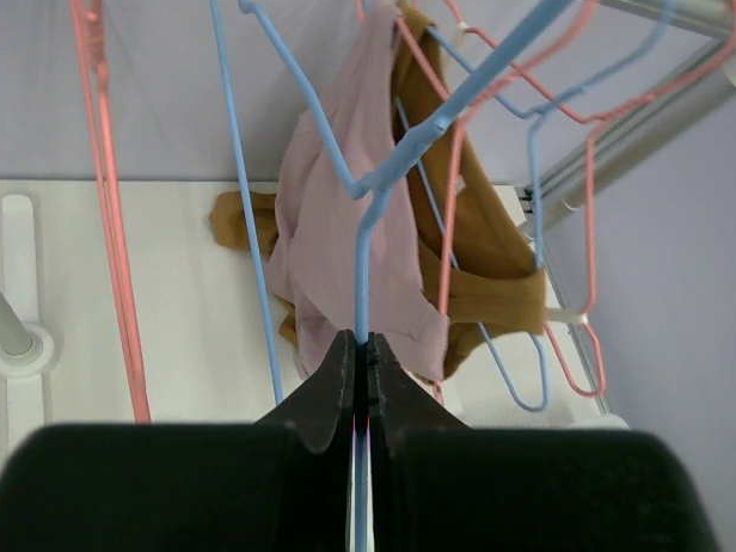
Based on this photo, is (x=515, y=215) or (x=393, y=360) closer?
(x=393, y=360)

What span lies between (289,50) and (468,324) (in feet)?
1.081

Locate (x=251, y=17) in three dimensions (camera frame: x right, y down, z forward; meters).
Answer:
(-0.108, -0.240, 0.432)

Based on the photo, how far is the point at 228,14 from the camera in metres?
0.425

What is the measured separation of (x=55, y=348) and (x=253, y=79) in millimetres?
356

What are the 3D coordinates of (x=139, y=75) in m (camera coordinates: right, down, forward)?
(-0.229, -0.200, 0.465)

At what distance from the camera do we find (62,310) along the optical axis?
525 millimetres

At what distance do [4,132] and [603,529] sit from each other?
0.632 m

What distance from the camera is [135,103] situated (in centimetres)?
49.6

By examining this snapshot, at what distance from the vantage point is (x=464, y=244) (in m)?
0.390

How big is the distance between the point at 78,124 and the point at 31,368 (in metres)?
0.262

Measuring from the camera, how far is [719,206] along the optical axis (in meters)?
0.672

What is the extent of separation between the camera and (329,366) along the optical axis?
0.107 meters

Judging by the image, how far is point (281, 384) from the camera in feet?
1.932

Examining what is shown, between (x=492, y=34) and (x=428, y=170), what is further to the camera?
(x=492, y=34)

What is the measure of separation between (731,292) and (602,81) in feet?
1.183

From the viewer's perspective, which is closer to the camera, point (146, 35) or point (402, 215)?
point (402, 215)

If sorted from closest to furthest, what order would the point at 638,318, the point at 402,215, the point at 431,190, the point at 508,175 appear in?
the point at 402,215 < the point at 431,190 < the point at 638,318 < the point at 508,175

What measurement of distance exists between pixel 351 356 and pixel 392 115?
1.111 ft

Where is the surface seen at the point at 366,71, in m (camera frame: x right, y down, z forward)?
(-0.001, -0.167, 0.378)

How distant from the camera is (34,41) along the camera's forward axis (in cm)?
40.4

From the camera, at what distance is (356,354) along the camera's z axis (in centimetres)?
11.7

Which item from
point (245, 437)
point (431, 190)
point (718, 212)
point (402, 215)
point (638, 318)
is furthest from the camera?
point (638, 318)
